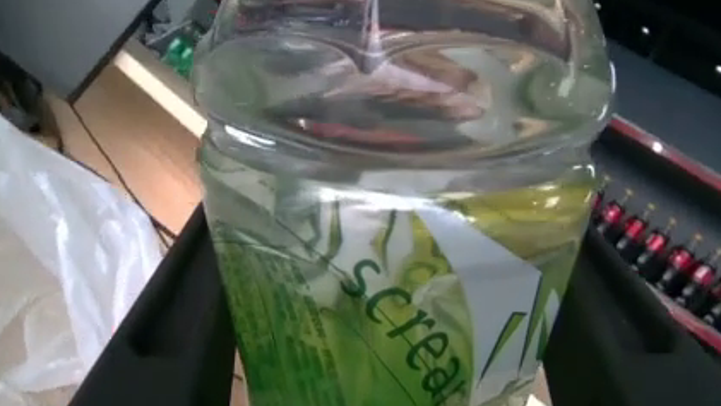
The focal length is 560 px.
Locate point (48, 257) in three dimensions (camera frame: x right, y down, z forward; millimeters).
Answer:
(-190, 34, 332)

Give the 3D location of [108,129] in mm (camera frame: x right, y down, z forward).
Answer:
(-334, -98, 727)

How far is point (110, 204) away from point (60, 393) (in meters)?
0.124

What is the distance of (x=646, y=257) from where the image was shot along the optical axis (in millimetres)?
2171

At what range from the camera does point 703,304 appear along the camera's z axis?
81.62 inches

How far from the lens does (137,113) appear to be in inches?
27.96

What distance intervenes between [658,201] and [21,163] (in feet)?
8.137

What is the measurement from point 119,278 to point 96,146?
1.491ft

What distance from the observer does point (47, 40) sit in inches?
23.73

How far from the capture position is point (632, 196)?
2387 mm

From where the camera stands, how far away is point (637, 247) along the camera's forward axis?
2.218m

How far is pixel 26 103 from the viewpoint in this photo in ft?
2.519

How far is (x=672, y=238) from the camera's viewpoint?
2.236 meters
